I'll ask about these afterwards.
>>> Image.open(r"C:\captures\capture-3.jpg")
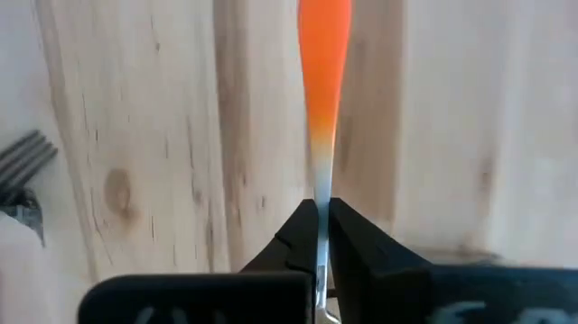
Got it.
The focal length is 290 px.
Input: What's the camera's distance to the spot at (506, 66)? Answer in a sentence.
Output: In this image, the depth of the spot at (506, 66) is roughly 12.4 cm.
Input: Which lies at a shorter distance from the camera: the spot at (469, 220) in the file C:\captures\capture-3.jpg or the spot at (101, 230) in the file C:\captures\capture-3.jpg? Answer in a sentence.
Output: Between the spot at (101, 230) in the file C:\captures\capture-3.jpg and the spot at (469, 220) in the file C:\captures\capture-3.jpg, the nearer to the camera turns out to be the spot at (469, 220) in the file C:\captures\capture-3.jpg.
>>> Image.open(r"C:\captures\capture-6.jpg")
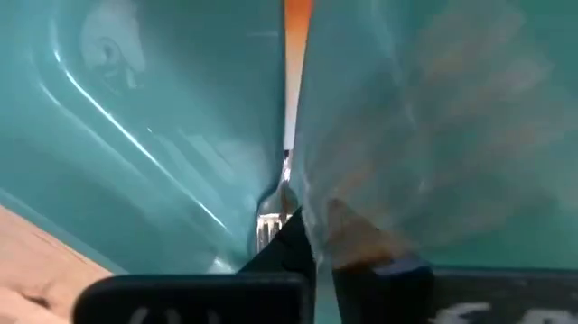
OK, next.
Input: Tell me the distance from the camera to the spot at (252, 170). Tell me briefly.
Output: The camera depth at the spot at (252, 170) is 13.5 cm.
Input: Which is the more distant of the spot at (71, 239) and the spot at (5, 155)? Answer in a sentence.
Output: Of the pair the spot at (71, 239) and the spot at (5, 155), the one farther out is the spot at (71, 239).
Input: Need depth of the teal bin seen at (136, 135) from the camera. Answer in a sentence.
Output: From the viewpoint of this photo, the teal bin seen at (136, 135) is 11.9 cm away.
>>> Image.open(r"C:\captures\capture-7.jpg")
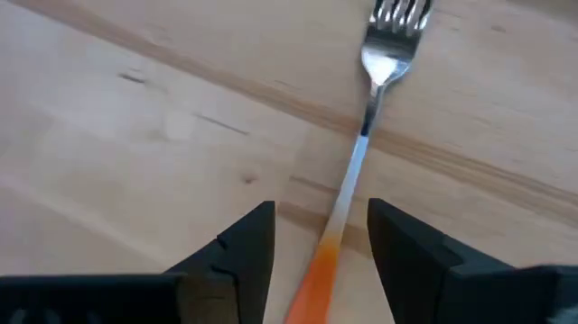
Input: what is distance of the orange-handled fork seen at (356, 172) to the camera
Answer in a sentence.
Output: The orange-handled fork seen at (356, 172) sits 12.5 cm from the camera.
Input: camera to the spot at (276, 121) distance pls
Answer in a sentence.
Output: The spot at (276, 121) lies at roughly 13.0 cm from the camera.
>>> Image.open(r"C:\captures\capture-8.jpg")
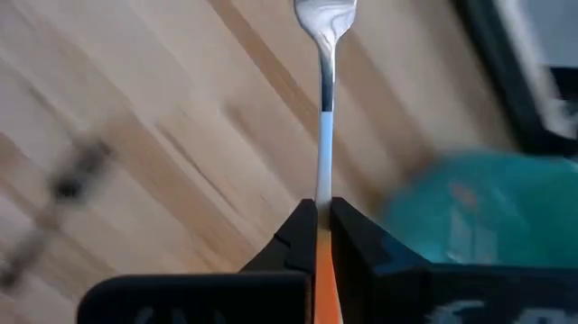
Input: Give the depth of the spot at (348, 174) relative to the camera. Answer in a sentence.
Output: The distance between the camera and the spot at (348, 174) comes out to 25.5 cm.
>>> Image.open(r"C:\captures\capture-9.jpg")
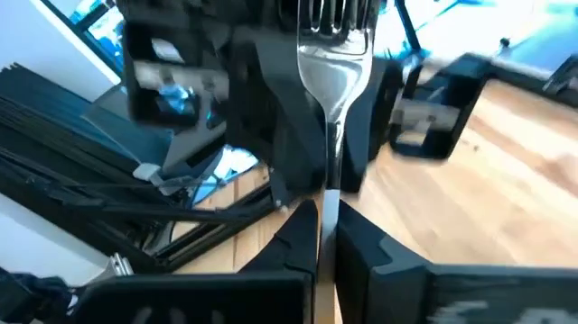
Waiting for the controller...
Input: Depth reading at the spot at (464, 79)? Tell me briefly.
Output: The spot at (464, 79) is at a depth of 15.8 cm.
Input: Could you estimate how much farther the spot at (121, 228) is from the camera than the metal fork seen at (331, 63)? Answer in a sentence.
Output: Depth-wise, the spot at (121, 228) exceeds the metal fork seen at (331, 63) by 45.7 cm.
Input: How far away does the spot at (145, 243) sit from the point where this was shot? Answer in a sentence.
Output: The photo places the spot at (145, 243) at a depth of 60.8 cm.
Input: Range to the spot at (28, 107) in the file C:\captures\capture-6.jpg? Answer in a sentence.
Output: Along the camera's viewing axis, the spot at (28, 107) in the file C:\captures\capture-6.jpg is 10.1 cm out.
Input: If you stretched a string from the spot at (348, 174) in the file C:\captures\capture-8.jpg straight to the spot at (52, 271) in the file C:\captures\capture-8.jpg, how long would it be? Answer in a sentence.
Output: The straight-line distance between the spot at (348, 174) in the file C:\captures\capture-8.jpg and the spot at (52, 271) in the file C:\captures\capture-8.jpg is 27.3 cm.
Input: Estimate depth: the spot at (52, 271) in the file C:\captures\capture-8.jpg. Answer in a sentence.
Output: The distance between the lens and the spot at (52, 271) in the file C:\captures\capture-8.jpg is 25.5 cm.
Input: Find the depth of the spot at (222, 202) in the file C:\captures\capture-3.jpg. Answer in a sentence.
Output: The distance from the camera to the spot at (222, 202) in the file C:\captures\capture-3.jpg is 15.8 cm.
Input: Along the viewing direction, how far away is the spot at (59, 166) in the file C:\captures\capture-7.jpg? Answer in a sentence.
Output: The camera is separated from the spot at (59, 166) in the file C:\captures\capture-7.jpg by 14.6 cm.
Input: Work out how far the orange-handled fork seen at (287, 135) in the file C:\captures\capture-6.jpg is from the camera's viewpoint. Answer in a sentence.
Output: In camera coordinates, the orange-handled fork seen at (287, 135) in the file C:\captures\capture-6.jpg has a depth of 13.1 cm.
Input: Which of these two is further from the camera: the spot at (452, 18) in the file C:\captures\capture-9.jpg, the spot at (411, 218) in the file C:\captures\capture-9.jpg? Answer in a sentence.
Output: Of the spot at (452, 18) in the file C:\captures\capture-9.jpg and the spot at (411, 218) in the file C:\captures\capture-9.jpg, the more remote from the camera is the spot at (452, 18) in the file C:\captures\capture-9.jpg.
